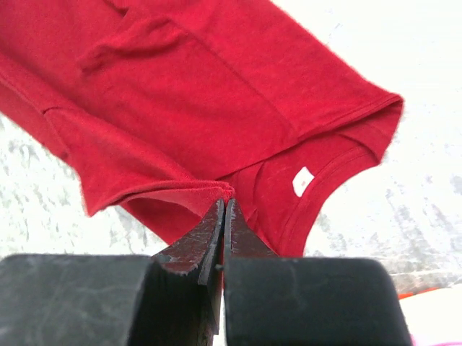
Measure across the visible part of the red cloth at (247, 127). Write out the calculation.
Actual span ≈ 39.6 cm
Edge pixels: (23, 127), (395, 127)
Span in the image = 395 - 23 = 372 px
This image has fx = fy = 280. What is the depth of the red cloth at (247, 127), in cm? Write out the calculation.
Distance from the camera = focal length * actual span / span in the image = 280 * 39.6 / 372 = 29.8 cm
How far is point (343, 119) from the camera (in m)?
0.280
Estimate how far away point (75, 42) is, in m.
0.306
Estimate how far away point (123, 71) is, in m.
0.303
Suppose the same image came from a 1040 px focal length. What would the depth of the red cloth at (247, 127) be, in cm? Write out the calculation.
Distance from the camera = focal length * actual span / span in the image = 1040 * 39.6 / 372 = 110.7 cm
